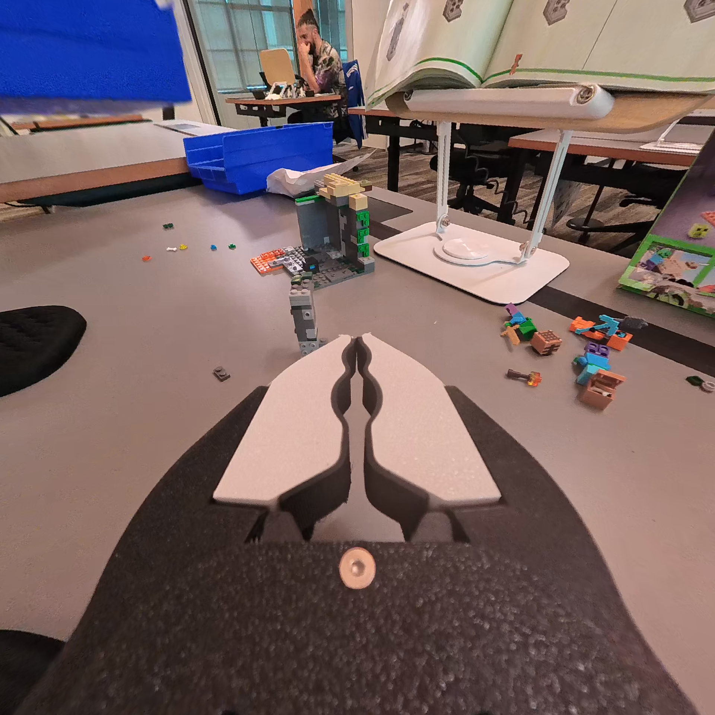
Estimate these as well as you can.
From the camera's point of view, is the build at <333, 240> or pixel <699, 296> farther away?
the build at <333, 240>
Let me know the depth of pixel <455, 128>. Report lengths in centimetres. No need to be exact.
178 cm
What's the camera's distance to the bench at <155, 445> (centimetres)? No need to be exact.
21 cm
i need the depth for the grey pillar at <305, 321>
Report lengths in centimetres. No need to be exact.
24 cm
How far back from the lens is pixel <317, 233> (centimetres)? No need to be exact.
43 cm
